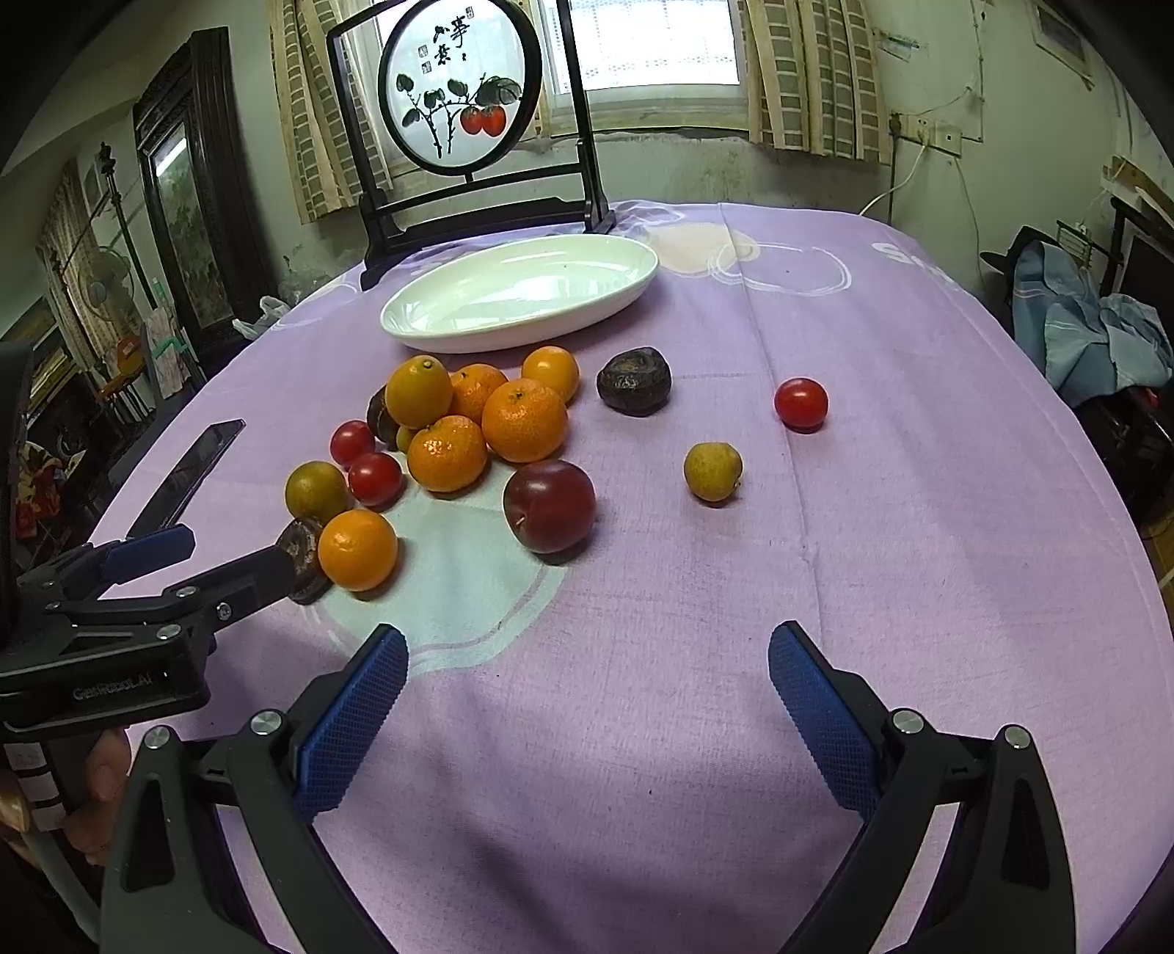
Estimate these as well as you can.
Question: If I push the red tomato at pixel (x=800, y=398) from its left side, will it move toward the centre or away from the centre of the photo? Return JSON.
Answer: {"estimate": "away from the centre"}

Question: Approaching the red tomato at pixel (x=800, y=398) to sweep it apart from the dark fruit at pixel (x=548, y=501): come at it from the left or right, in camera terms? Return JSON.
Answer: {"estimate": "left"}

